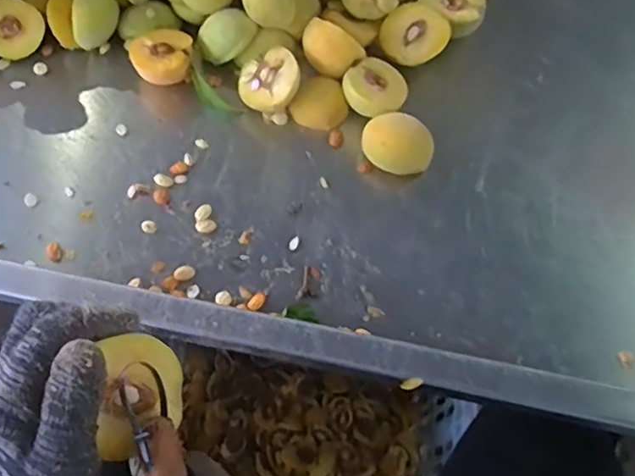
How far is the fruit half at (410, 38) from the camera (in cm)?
58.5
